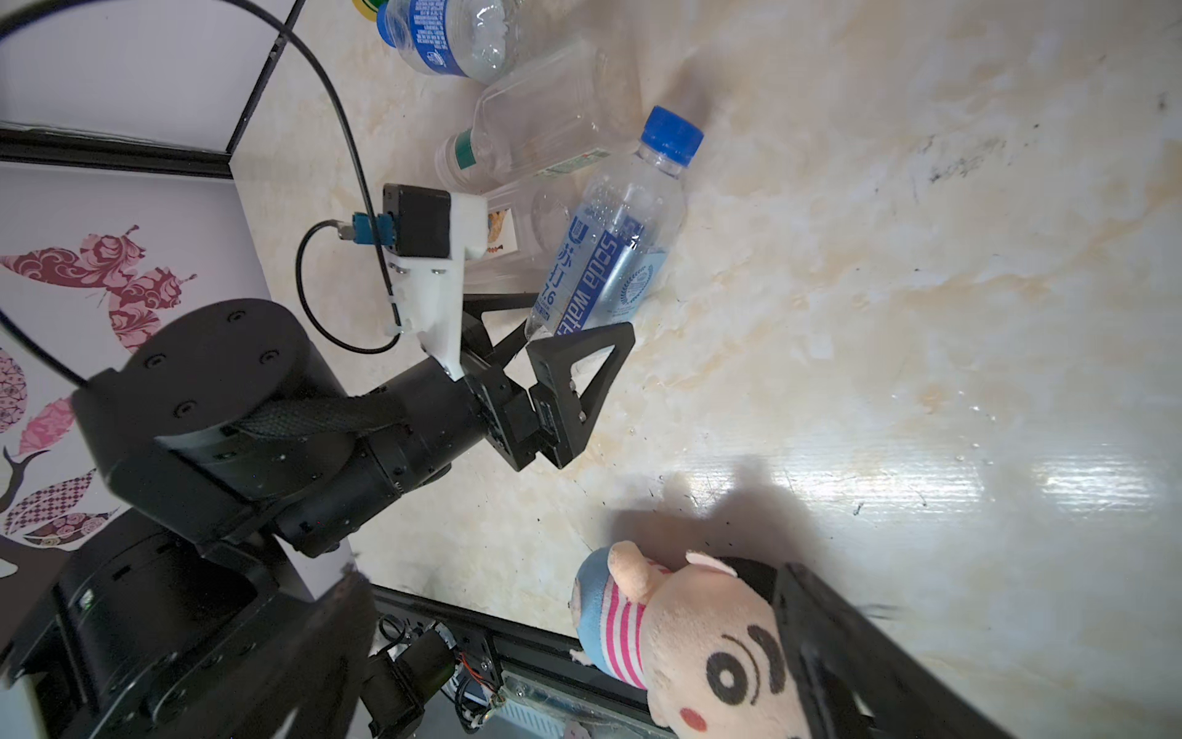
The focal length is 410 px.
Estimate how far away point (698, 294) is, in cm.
27.4
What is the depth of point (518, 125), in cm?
27.2
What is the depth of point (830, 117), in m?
0.215
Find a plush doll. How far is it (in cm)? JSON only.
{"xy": [679, 632], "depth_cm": 23.6}
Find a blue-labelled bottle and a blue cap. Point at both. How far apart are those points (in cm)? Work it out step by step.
Blue-labelled bottle: at (625, 224), depth ≈ 23.5 cm
Blue cap: at (671, 134), depth ≈ 21.7 cm
Difference in the image plane ≈ 4.5 cm
Depth difference = 23.5 − 21.7 = 1.8 cm
Straight-line distance = √(difference in the image plane² + depth difference²) = √(4.5² + 1.8²) = 4.8 cm
